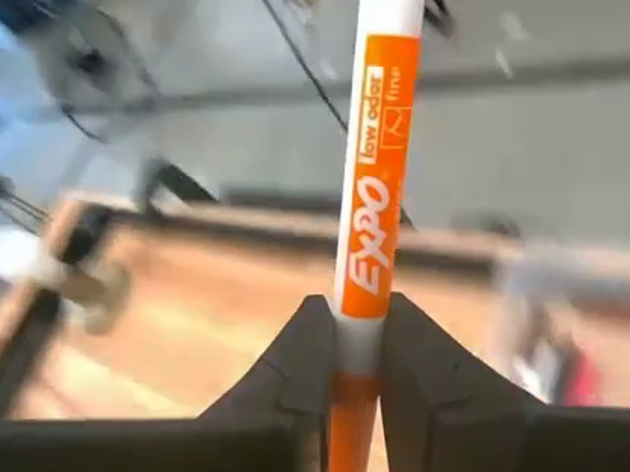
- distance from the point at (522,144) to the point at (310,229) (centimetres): 116.4
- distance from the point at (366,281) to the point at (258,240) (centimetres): 47.0
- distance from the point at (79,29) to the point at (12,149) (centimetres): 133.3
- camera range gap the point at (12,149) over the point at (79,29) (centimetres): 87.0
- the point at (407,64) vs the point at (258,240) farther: point at (258,240)
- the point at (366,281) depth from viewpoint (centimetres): 8.8
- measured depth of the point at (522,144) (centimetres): 146.0
